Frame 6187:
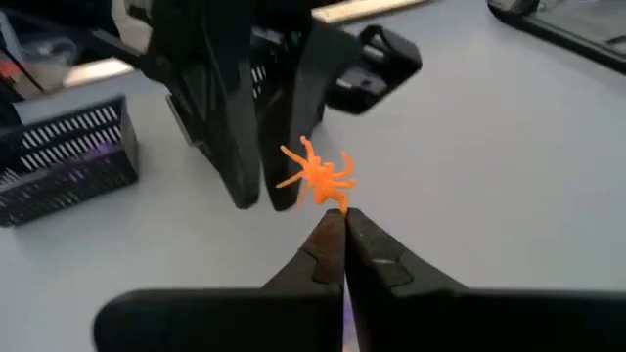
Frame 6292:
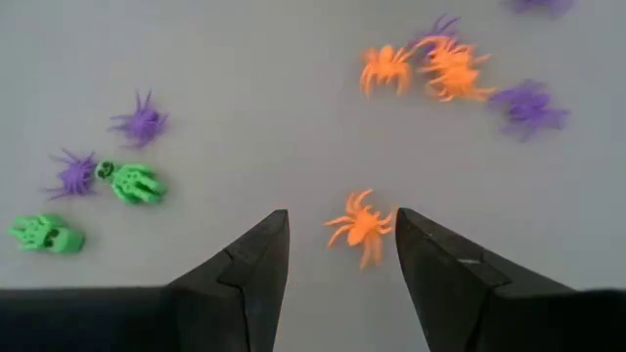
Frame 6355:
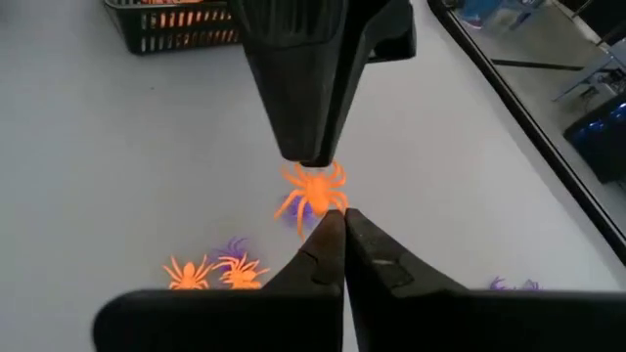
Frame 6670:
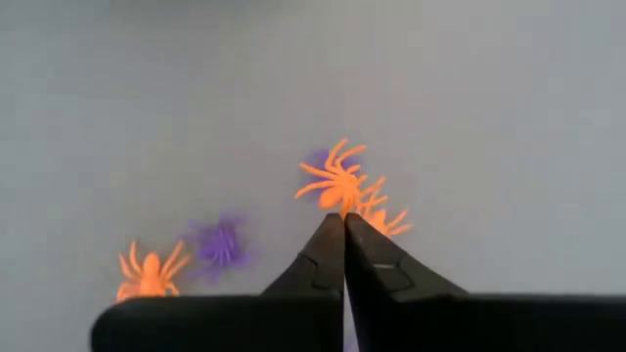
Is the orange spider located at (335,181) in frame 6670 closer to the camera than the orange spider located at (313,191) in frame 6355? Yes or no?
yes
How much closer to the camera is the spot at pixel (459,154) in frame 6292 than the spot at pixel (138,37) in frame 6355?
3.7 inches
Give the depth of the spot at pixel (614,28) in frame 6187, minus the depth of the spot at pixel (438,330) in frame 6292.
13.3 inches
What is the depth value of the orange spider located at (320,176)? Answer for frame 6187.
4.9 inches
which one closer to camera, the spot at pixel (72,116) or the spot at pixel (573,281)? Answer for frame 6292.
the spot at pixel (573,281)
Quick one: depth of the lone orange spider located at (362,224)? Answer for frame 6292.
5.6 inches
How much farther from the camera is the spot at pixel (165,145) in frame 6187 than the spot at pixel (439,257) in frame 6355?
4.2 inches
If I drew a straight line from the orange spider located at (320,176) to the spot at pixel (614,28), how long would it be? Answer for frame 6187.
20.8 inches
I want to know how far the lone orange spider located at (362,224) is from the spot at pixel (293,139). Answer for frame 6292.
2.1 inches
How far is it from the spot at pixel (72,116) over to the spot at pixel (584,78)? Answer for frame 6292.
10.6 inches
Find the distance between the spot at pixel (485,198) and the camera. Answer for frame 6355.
13.1 inches
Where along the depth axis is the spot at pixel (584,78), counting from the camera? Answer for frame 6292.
5.9 inches
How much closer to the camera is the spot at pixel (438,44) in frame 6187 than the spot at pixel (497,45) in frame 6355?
78.9 inches
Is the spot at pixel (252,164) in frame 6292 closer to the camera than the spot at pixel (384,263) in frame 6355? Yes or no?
no
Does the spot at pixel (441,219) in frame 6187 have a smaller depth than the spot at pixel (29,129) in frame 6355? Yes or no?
no
